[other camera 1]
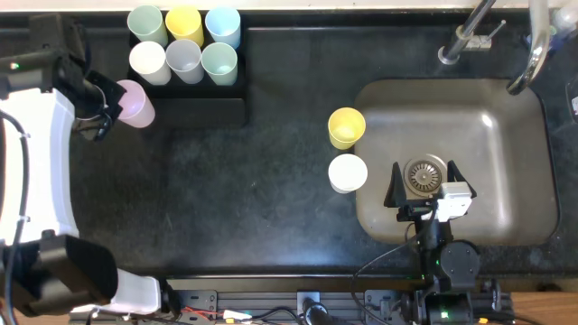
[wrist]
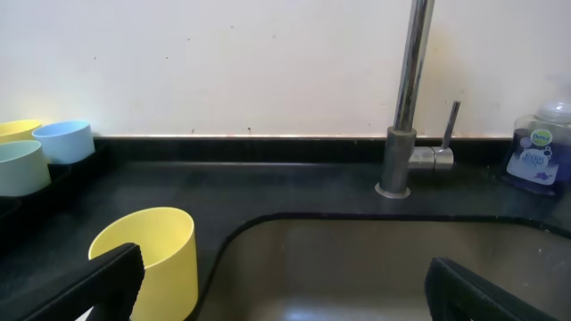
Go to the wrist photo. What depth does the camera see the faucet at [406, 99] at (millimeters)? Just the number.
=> 370
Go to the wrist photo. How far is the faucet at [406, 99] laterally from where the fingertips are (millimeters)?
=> 149 to the right
